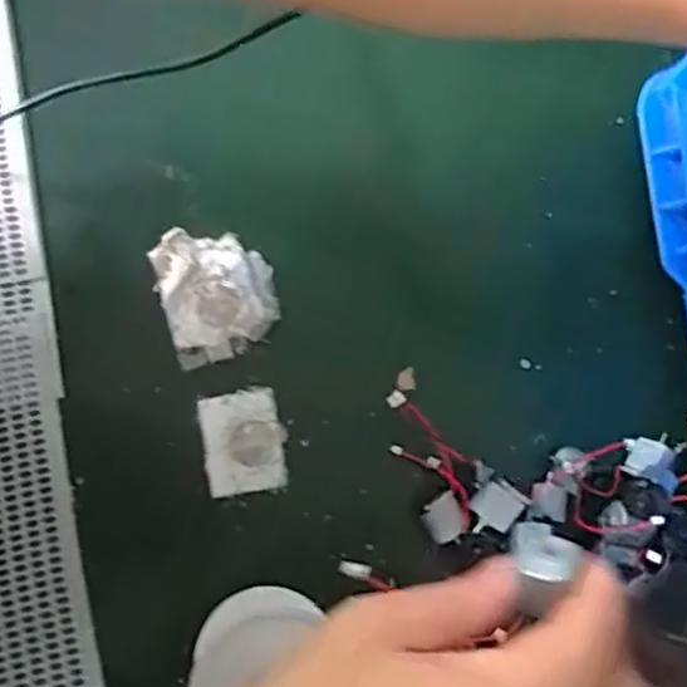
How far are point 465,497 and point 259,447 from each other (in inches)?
3.80

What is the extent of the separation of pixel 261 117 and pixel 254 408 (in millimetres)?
167

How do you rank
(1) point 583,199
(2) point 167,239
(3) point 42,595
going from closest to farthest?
(3) point 42,595, (2) point 167,239, (1) point 583,199

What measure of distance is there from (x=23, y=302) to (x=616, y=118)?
12.18 inches

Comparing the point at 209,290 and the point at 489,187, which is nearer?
the point at 209,290

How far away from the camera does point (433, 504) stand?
1.188 feet

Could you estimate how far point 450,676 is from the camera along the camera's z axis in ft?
0.647

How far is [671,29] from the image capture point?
23.4cm

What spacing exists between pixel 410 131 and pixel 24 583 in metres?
0.296

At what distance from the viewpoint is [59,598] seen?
34.8 centimetres

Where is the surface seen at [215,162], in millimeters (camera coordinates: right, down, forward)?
(-74, -104, 451)

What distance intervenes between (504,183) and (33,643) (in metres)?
0.324

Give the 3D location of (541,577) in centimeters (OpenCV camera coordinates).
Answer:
(5.5, 6.5, 22.9)

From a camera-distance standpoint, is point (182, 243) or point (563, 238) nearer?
point (182, 243)

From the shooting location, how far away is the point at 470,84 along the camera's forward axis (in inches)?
16.42

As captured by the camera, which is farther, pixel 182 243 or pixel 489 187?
pixel 489 187

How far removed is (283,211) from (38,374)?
173 millimetres

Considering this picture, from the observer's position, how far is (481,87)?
0.416 m

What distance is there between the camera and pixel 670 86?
0.393m

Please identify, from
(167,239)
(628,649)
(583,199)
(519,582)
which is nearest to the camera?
(628,649)

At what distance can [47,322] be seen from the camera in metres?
0.369

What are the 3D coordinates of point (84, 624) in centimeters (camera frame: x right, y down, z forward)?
(-11.6, 12.6, 34.8)

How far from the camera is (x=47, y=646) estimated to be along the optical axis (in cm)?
34.2
